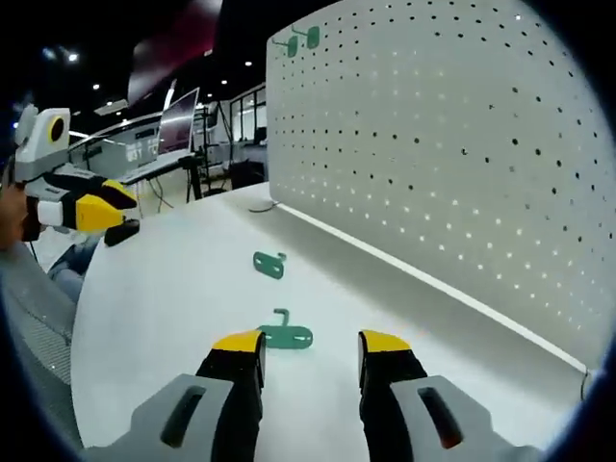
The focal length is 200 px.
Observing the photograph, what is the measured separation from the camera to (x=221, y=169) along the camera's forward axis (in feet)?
13.21

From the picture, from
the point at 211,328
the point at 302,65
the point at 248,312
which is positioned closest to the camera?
the point at 211,328

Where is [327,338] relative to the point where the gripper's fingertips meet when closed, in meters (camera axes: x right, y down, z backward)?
(0.002, 0.028, -0.027)

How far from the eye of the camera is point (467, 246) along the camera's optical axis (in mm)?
162

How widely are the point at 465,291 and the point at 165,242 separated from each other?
443 millimetres

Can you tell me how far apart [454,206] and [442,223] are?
2.4cm

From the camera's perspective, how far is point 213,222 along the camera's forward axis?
13.79 inches

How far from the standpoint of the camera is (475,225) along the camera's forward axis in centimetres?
14.9

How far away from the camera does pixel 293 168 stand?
33.6cm

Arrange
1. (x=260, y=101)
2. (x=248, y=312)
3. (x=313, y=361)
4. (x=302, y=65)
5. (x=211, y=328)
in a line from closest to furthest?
(x=313, y=361) → (x=211, y=328) → (x=248, y=312) → (x=302, y=65) → (x=260, y=101)

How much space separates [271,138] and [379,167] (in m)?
0.23

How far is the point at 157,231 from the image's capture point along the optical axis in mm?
320

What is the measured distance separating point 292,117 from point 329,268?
24.5 cm

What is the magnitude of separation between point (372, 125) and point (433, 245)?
0.15 m

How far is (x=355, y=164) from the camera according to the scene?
238mm

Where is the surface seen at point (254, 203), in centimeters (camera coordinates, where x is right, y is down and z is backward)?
(-12.6, -7.6, -43.4)

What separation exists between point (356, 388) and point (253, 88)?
597.3 cm

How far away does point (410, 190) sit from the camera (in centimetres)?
19.5

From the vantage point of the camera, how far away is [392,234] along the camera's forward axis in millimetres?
233

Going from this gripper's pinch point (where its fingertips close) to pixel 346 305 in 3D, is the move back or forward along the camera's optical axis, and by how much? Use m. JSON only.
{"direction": "forward", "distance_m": 0.058}

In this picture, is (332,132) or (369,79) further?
(332,132)

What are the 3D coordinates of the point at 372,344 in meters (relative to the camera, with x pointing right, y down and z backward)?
(0.028, 0.050, -0.083)

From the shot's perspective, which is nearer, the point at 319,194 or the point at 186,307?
the point at 186,307

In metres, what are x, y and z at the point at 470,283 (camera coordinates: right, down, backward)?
(0.172, 0.049, -0.167)

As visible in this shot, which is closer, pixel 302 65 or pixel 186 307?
pixel 186 307

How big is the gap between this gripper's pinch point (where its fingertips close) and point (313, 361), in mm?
41

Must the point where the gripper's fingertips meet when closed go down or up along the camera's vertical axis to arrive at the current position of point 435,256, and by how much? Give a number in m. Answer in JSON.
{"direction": "up", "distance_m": 0.035}
